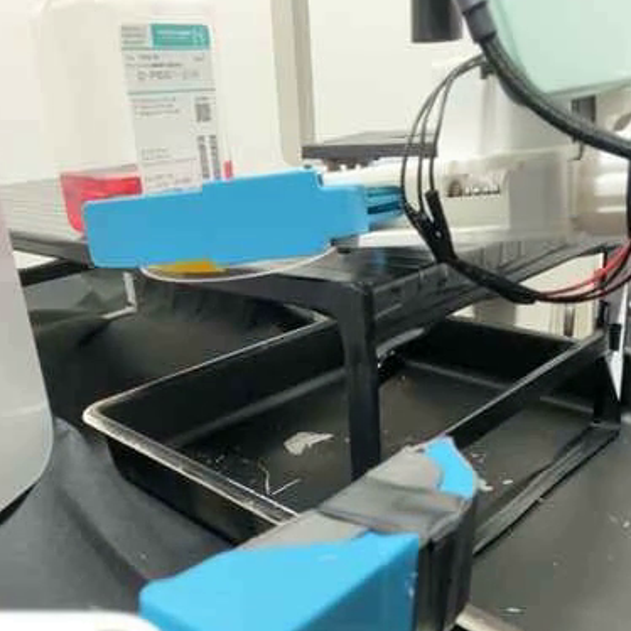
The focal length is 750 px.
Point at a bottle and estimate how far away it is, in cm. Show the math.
Location: (125, 39)
Edge pixels: (46, 106), (215, 84)
Span in the image = √((215 − 46)² + (106 − 84)²) = 170 px
Actual span ≈ 8.6 cm
Distance = focal length × actual span / span in the image = 750 × 8.6 / 170 = 37.9 cm
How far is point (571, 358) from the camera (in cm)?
43.1
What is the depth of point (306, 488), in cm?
44.5
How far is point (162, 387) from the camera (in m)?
0.49
